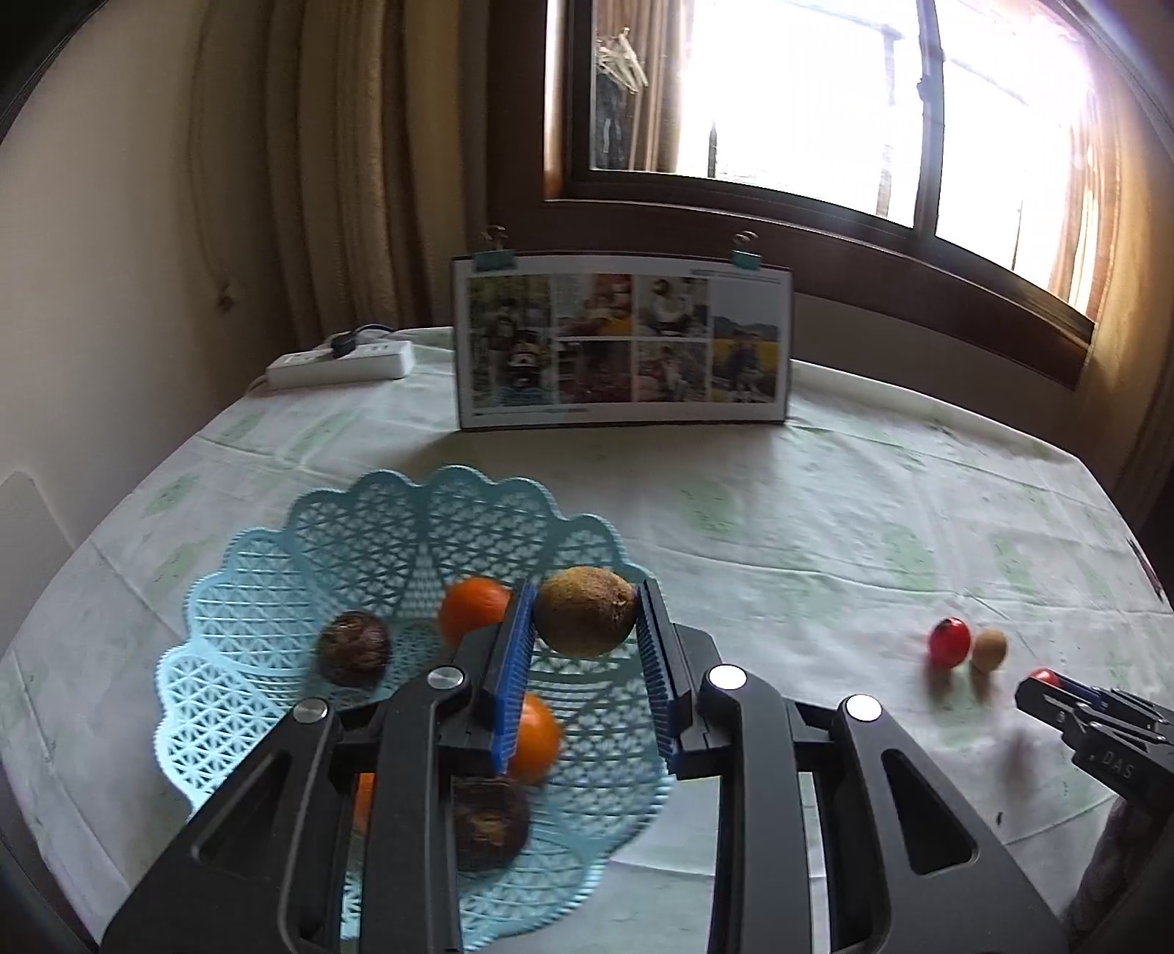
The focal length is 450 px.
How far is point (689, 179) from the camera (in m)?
0.681
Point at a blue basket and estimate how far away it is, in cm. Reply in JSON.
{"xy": [385, 544], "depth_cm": 22.1}
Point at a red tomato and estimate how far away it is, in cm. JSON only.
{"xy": [952, 634], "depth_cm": 17.4}
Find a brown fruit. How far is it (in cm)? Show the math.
Location: (585, 610)
Endpoints: (581, 657), (587, 567)
Span in pixels = sqrt((587 - 581)^2 + (657 - 567)^2) = 90 px
Actual span: about 2.3 cm
Distance = focal length * actual span / span in pixels = 450 * 2.3 / 90 = 11.5 cm
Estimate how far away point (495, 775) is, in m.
0.066
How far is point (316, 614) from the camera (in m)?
0.195
